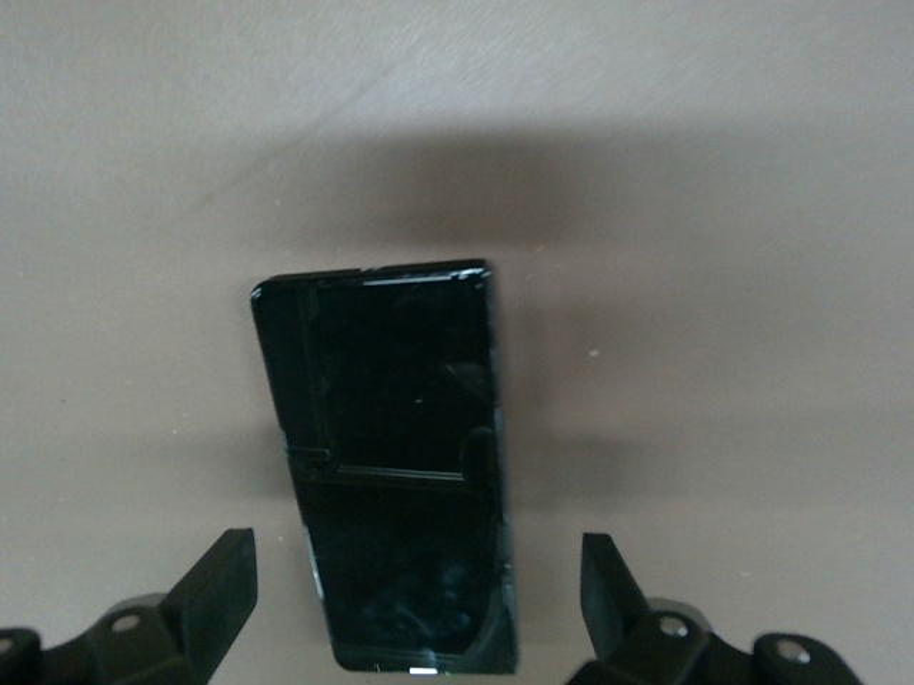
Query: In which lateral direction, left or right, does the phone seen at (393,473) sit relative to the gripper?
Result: left
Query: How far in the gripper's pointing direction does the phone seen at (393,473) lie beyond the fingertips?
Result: roughly 0.019 metres
